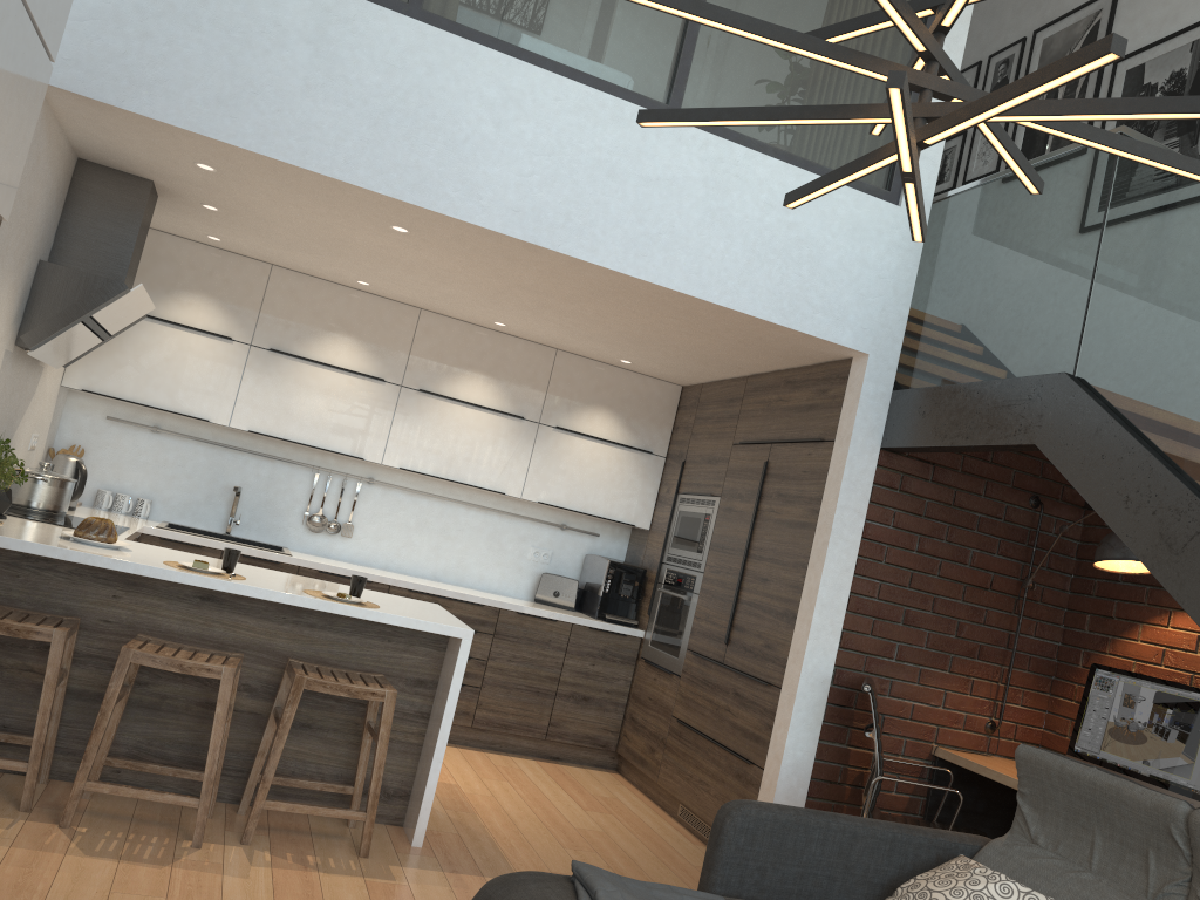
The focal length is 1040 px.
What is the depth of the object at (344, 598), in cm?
404.1
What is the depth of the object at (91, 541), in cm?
398.4
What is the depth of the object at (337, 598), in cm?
408.0
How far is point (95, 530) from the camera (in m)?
3.945
